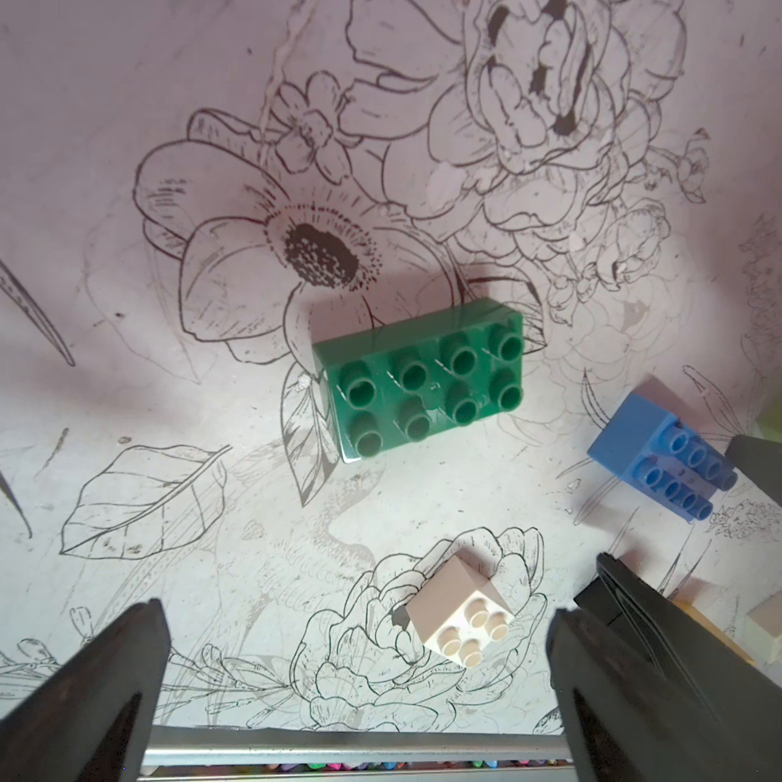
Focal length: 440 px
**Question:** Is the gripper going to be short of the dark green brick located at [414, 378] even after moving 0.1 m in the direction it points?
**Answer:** no

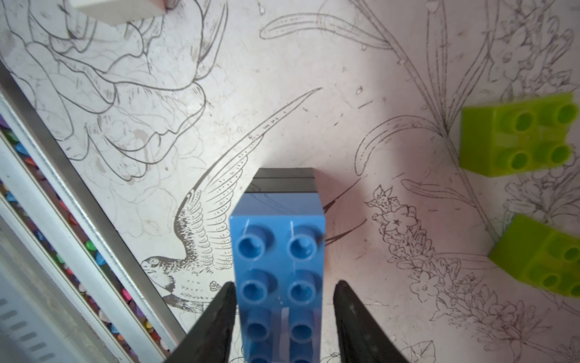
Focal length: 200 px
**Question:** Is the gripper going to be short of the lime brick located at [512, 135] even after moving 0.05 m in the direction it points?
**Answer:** no

